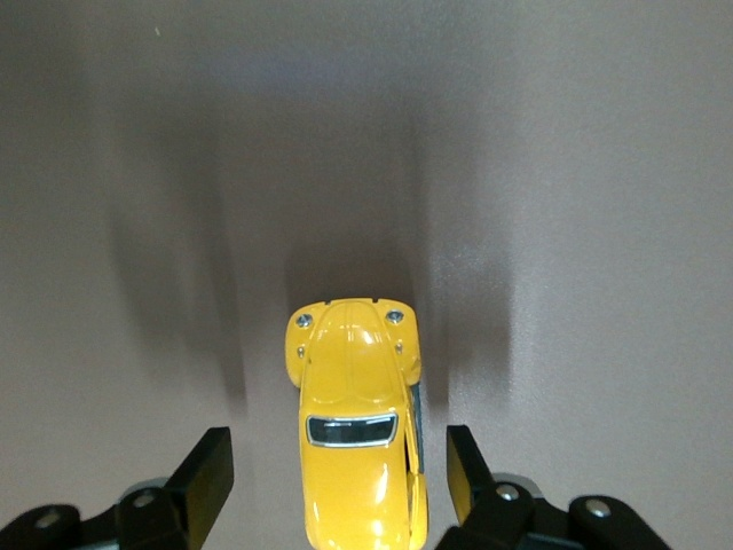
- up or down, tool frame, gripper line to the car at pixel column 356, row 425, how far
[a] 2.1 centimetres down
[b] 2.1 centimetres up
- b
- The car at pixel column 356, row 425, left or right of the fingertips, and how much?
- 0.7 centimetres to the right.
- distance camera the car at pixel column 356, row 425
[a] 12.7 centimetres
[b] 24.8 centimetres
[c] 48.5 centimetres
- a
